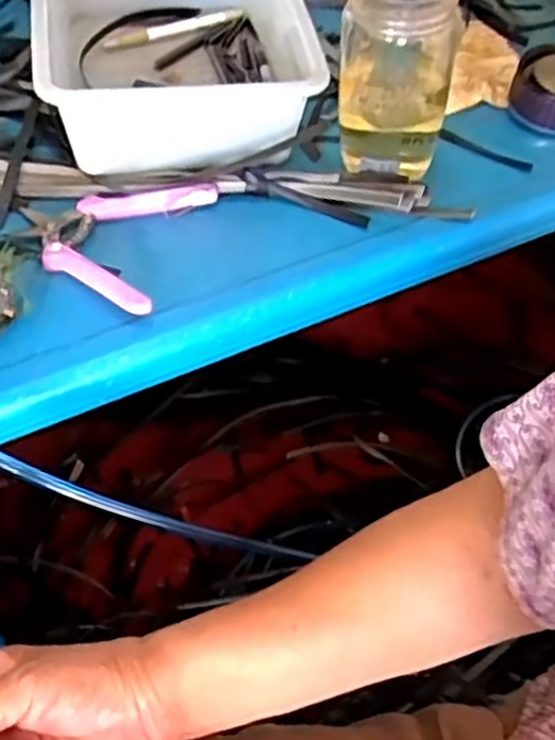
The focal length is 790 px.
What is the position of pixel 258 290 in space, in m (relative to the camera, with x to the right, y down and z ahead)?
(-0.013, -0.053, 0.534)

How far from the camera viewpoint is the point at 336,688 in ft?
1.36

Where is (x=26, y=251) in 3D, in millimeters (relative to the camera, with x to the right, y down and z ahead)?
(-176, -83, 555)

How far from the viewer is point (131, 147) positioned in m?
0.59

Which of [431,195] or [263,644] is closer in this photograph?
[263,644]

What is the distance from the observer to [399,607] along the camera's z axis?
404 mm

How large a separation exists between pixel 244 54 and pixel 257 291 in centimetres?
28.9

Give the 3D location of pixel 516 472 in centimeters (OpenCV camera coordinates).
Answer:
(11.3, 4.9, 37.5)

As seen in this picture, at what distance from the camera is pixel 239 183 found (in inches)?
23.50

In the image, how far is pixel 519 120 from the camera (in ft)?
2.18

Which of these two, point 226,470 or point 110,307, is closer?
point 110,307

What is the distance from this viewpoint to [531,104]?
2.108ft

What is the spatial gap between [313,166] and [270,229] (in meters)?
0.09

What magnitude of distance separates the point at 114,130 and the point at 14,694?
0.39 meters

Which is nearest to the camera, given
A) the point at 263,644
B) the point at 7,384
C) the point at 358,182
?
the point at 263,644

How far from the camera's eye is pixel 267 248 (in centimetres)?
56.7

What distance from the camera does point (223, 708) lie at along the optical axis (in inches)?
16.03

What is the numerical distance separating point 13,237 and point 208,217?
0.14 metres

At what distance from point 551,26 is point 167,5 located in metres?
0.36

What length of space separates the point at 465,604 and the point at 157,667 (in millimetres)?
161

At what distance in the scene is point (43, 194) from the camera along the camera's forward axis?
0.60 metres

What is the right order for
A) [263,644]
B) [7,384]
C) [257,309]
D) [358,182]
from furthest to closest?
[358,182]
[257,309]
[7,384]
[263,644]
